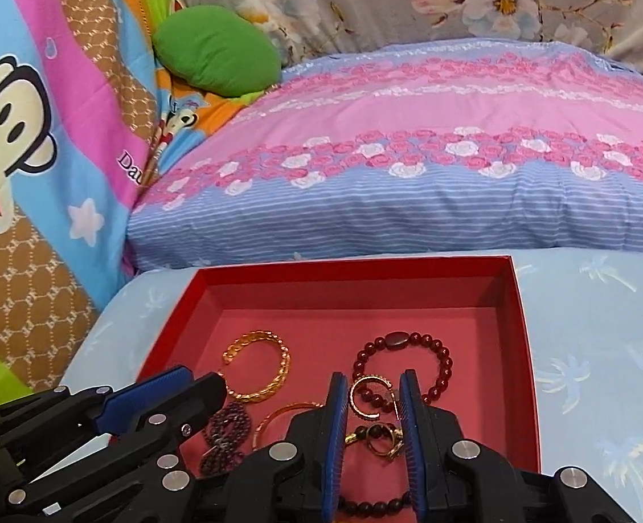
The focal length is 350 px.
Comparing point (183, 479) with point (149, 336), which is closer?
point (183, 479)

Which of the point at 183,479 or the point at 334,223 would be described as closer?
the point at 183,479

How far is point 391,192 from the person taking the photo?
321 millimetres

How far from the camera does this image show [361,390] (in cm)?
21.0

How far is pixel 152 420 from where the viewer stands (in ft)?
0.34

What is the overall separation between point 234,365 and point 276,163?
268mm

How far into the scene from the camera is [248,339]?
26.9cm

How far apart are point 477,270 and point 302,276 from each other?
122mm

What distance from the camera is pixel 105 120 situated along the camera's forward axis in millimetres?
437

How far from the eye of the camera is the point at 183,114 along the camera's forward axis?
642mm

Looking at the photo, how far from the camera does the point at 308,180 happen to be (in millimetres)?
373

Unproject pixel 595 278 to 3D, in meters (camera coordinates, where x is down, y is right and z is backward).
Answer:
(0.008, 0.214, -0.218)

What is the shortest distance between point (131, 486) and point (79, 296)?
383 millimetres

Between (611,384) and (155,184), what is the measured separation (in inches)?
24.42

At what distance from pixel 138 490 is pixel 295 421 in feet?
0.17

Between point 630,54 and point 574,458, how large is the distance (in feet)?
3.60

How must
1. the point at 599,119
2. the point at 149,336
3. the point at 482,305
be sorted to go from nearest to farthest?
the point at 482,305 < the point at 149,336 < the point at 599,119

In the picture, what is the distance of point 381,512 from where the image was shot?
14.7 cm

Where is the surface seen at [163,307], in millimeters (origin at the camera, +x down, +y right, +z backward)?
(44, -168, -345)

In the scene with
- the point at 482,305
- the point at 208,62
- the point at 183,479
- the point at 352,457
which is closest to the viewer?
the point at 183,479

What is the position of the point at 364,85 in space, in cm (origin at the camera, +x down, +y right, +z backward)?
(-35.8, 7.5, -64.9)

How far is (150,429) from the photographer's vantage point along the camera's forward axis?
0.10 m

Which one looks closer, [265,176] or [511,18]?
[265,176]
